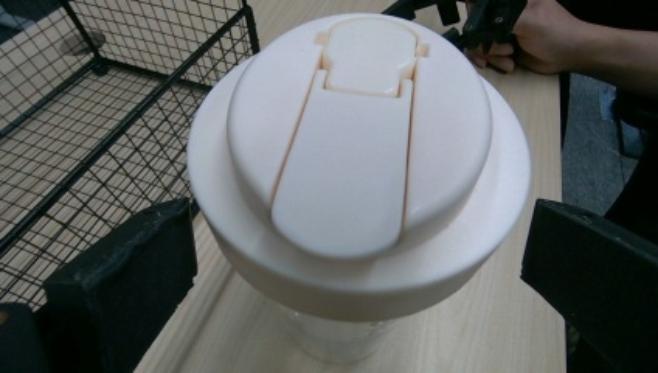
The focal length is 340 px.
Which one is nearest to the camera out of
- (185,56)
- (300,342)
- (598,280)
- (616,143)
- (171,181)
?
(598,280)

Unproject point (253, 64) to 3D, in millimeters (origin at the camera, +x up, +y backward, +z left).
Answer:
(31, -85, 19)

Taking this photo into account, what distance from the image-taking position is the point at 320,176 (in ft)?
0.22

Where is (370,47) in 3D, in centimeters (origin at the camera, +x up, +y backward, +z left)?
(3.6, -8.7, -1.1)

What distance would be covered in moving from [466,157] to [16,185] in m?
0.35

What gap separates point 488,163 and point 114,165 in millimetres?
308

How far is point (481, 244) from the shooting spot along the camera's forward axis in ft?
0.22

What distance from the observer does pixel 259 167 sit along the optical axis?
0.07 metres

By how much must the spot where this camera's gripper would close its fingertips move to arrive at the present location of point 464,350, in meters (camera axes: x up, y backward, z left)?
(-0.094, -0.094, -0.074)

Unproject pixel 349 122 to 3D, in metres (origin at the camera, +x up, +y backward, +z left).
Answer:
(0.014, -0.074, -0.005)

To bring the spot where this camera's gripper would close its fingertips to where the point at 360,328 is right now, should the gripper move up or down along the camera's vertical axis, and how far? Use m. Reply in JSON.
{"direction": "down", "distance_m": 0.040}

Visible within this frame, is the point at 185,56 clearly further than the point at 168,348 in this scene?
Yes

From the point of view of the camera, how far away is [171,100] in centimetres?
33.3

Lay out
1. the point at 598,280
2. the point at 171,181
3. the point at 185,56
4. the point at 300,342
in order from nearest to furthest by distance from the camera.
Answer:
the point at 598,280 < the point at 300,342 < the point at 171,181 < the point at 185,56

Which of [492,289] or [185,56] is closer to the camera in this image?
[492,289]

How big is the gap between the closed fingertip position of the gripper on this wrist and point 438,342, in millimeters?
145

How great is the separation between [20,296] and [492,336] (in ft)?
1.02

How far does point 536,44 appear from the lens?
0.31 m

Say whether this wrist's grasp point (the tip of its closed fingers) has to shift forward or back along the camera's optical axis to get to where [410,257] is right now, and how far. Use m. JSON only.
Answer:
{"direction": "back", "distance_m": 0.048}

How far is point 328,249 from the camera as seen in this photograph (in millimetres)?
58

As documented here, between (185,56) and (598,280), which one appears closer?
(598,280)

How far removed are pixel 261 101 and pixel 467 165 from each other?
47 mm

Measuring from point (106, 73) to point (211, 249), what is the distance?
248 millimetres

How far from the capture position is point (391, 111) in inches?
2.96

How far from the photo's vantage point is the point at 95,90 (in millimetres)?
341

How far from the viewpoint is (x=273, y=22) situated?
1.354 ft

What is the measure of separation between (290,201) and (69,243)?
0.869 feet
